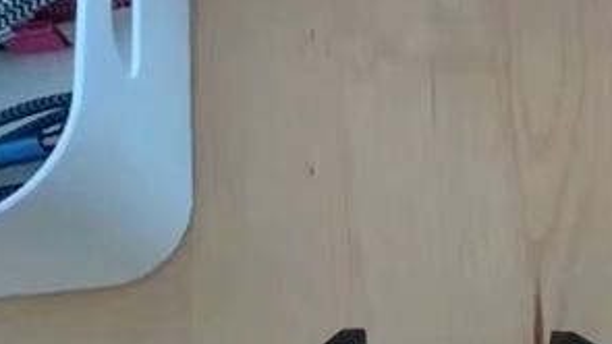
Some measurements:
<question>Camera-to-spot at pixel (428, 191) range, in centimeters? Just the number.</question>
<answer>19.5</answer>
<question>depth from camera for the spot at pixel (65, 177)
In centimeters, please. Just the number.</question>
<answer>12.8</answer>
<question>For this image, determine the depth of the spot at pixel (167, 295). In centimeters, please. Just the number.</question>
<answer>19.7</answer>
<question>Depth of the spot at pixel (592, 295) from the viewer, in centimeters? Just the number.</question>
<answer>17.6</answer>
<question>Is it the case that the spot at pixel (608, 326) lies farther from the camera than the spot at pixel (312, 40)? (yes/no)</question>
<answer>no</answer>
<question>What distance separates the spot at pixel (428, 191) from the spot at pixel (65, 177), in centimeters? Just the number.</question>
<answer>10.4</answer>
<question>If you stretched a string from the spot at pixel (608, 326) straight to the spot at pixel (167, 295), how long would it be, in centimeters? Just the number.</question>
<answer>12.5</answer>
